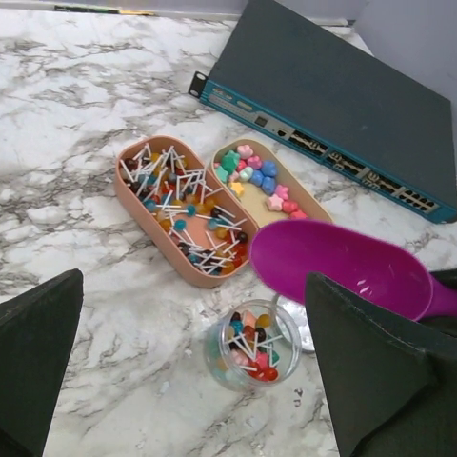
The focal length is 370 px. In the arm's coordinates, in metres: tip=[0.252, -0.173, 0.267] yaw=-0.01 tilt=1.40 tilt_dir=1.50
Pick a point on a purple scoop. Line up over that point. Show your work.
Purple scoop: at (292, 248)
Where the gripper would land: (117, 377)
Error right in the image ~ 0.086 m
Error up in the image ~ 0.059 m
Image right, in the arm's axes = (cos(yaw), sin(yaw)) = (cos(-0.01), sin(-0.01)) = (1.000, -0.010)
Image up, in the arm's axes = (-sin(yaw), cos(yaw)) = (0.010, 1.000)
Move = error right * image right + error up * image up = 0.086 * (1.000, -0.010) + 0.059 * (0.010, 1.000) = (0.087, 0.058) m
New position = tip + move = (0.252, -0.173) + (0.087, 0.058) = (0.339, -0.115) m
Length of the move = sqrt(0.087**2 + 0.058**2) = 0.105 m
Lined up before the move (within 0.02 m)? 0.105 >= 0.02, so no
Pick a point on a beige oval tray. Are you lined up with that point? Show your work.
Beige oval tray: at (254, 199)
Where the gripper would land: (117, 377)
Error right in the image ~ 0.155 m
Error up in the image ~ 0.235 m
Image right, in the arm's axes = (cos(yaw), sin(yaw)) = (cos(-0.01), sin(-0.01)) = (1.000, -0.010)
Image up, in the arm's axes = (-sin(yaw), cos(yaw)) = (0.010, 1.000)
Move = error right * image right + error up * image up = 0.155 * (1.000, -0.010) + 0.235 * (0.010, 1.000) = (0.157, 0.233) m
New position = tip + move = (0.252, -0.173) + (0.157, 0.233) = (0.409, 0.060) m
Length of the move = sqrt(0.157**2 + 0.233**2) = 0.281 m
Lined up (within 0.02 m)? 0.281 >= 0.02, so no
